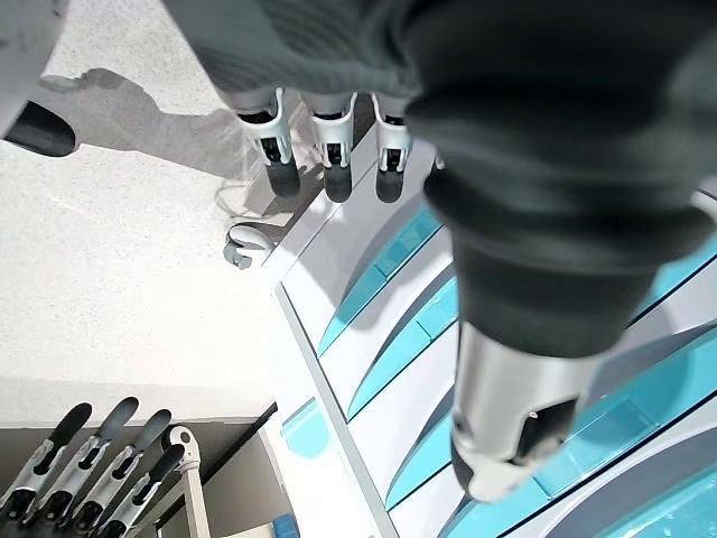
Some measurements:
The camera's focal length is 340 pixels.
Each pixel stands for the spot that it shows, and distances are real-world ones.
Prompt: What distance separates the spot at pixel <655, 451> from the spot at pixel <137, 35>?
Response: Approximately 80.7 centimetres.

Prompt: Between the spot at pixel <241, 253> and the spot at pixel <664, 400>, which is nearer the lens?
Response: The spot at pixel <664, 400>.

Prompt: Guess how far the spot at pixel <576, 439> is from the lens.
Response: Approximately 29.3 centimetres.

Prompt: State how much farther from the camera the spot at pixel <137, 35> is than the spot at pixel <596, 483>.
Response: Approximately 25.4 centimetres.

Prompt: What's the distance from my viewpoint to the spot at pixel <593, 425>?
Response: Approximately 28.9 centimetres.

